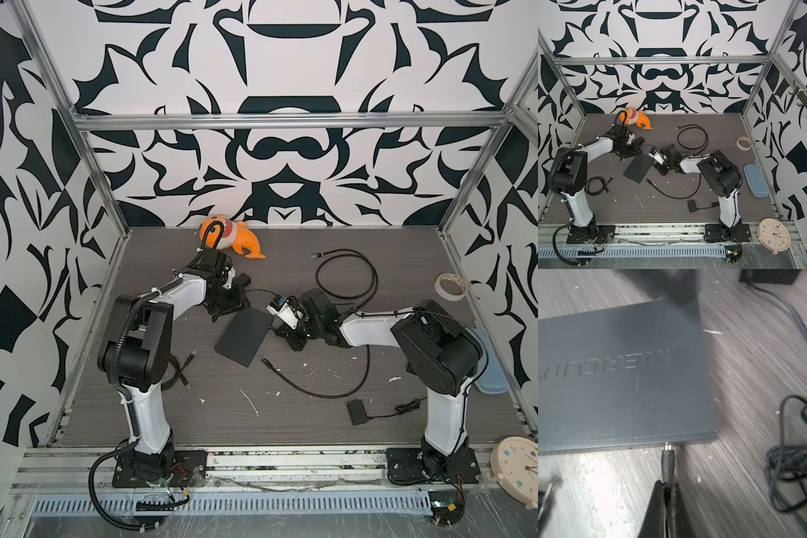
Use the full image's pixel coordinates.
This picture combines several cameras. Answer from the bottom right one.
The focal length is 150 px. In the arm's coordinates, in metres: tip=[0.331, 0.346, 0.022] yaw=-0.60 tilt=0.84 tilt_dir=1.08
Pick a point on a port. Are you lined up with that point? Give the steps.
Port: at (677, 443)
Going straight down, the gripper lands at: (672, 489)
Offset right in the image ~ 0.005 m
Offset up in the image ~ 0.025 m
Image right, in the arm's axes = (cos(yaw), sin(yaw)) = (cos(-0.60), sin(-0.60)) = (0.825, -0.565)
Image up, in the arm's axes = (-sin(yaw), cos(yaw)) = (0.565, 0.825)
Move = offset right * image right + offset up * image up = 0.005 * (0.825, -0.565) + 0.025 * (0.565, 0.825) = (0.018, 0.018) m
New position = tip + move = (0.331, 0.346) + (0.018, 0.018) = (0.349, 0.364) m
Distance to move = sqrt(0.018**2 + 0.018**2) = 0.025 m
Lined up (within 0.02 m)? 0.025 >= 0.02, so no
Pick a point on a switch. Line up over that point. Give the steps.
Switch: at (597, 380)
Going straight down, the gripper lands at: (672, 489)
Offset right in the image ~ -0.057 m
Offset up in the image ~ 0.071 m
Image right, in the arm's axes = (cos(yaw), sin(yaw)) = (cos(-0.60), sin(-0.60)) = (0.825, -0.565)
Image up, in the arm's axes = (-sin(yaw), cos(yaw)) = (0.565, 0.825)
Move = offset right * image right + offset up * image up = -0.057 * (0.825, -0.565) + 0.071 * (0.565, 0.825) = (-0.007, 0.091) m
New position = tip + move = (0.331, 0.346) + (-0.007, 0.091) = (0.324, 0.437) m
Distance to move = sqrt((-0.007)**2 + 0.091**2) = 0.091 m
Lined up before moving (within 0.02 m)? 0.091 >= 0.02, so no
